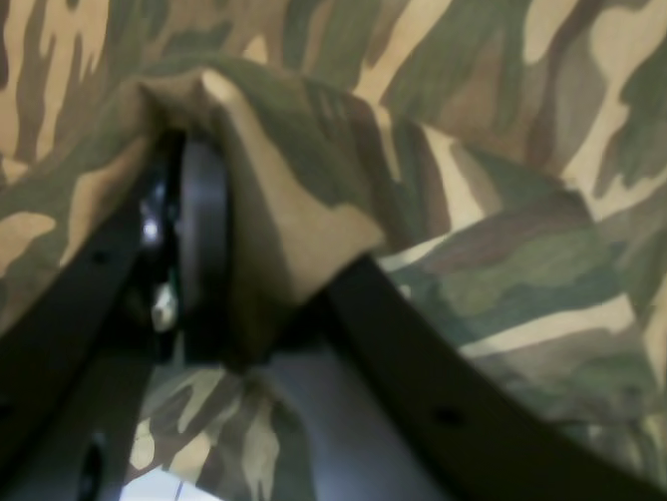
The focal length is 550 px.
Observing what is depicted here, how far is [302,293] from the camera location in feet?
0.278

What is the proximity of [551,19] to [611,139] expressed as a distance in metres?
0.037

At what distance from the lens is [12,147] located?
167 mm

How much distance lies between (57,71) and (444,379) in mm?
155

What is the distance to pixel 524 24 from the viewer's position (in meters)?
0.160

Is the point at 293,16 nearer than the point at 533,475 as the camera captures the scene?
No

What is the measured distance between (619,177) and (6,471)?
170mm

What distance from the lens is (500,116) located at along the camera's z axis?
16.7cm

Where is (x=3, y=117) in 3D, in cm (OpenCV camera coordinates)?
(-11.1, -4.5, 16.5)

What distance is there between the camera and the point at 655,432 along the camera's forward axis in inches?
6.86

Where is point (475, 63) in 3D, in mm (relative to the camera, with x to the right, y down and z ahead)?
(39, -53, 163)

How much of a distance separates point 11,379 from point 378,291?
50 millimetres

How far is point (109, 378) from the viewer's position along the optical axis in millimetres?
70

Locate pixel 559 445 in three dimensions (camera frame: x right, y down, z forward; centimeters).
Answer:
(2.2, 1.9, 6.1)

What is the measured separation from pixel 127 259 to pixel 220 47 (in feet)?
0.334

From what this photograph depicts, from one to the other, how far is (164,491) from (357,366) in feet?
0.564

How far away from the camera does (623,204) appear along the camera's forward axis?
0.566ft

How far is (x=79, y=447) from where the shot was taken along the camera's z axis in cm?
6.1

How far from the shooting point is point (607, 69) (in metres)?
0.163

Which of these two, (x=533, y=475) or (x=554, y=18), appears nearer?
(x=533, y=475)
